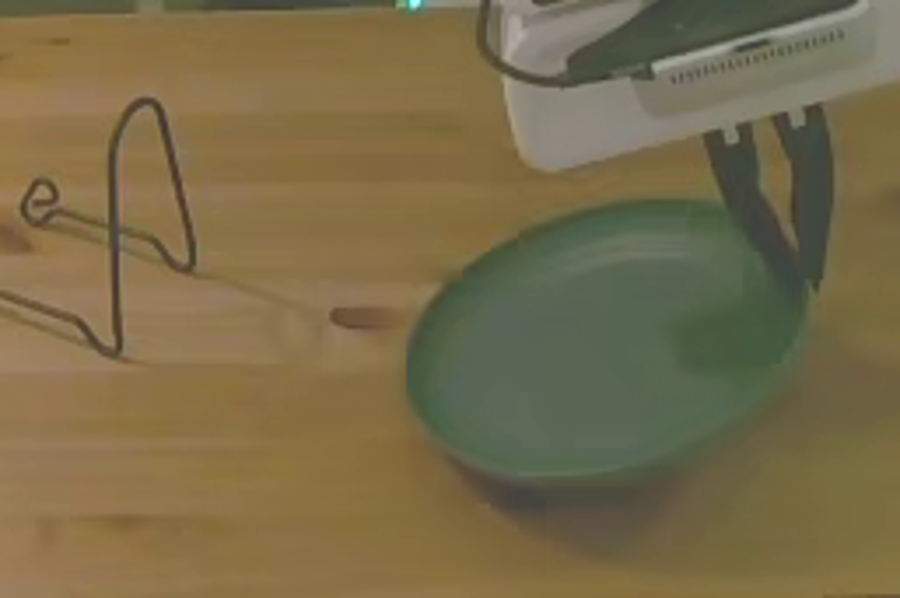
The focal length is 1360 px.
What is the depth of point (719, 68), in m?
0.546
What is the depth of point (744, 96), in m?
0.550
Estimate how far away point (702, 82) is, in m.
0.549
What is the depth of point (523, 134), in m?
0.567
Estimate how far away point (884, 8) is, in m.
0.526
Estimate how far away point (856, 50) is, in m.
0.535
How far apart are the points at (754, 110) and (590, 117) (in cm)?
6.6
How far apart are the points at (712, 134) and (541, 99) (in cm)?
7.5
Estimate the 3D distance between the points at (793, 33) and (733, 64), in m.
0.025
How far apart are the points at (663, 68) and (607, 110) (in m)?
0.029
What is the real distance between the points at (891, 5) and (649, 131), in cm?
10.4
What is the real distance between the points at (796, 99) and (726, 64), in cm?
3.3
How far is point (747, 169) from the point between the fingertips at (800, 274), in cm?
6.9
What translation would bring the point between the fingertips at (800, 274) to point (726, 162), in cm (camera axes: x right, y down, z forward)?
-4.4, -5.2, -3.5
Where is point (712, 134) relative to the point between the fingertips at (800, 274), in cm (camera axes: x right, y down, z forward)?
-5.2, -6.3, -4.1
